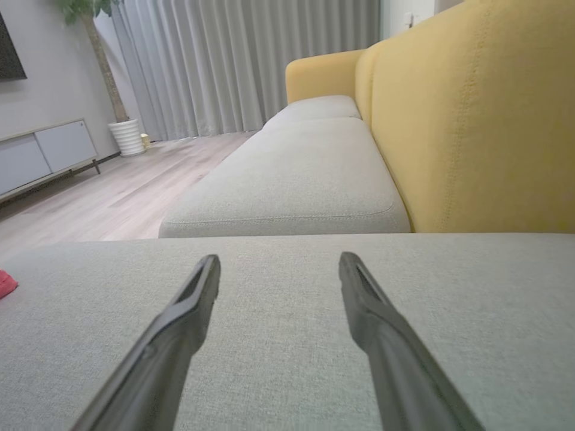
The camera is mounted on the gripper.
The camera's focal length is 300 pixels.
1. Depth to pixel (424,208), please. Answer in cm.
I'd estimate 57 cm.
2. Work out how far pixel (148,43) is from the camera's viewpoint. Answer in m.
Roughly 3.59 m from the viewpoint.
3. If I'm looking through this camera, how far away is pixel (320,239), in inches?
17 in.
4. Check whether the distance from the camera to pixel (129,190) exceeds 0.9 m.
Yes.
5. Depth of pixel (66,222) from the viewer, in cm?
It's 169 cm away.
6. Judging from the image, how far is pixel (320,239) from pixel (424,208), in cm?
Around 26 cm.
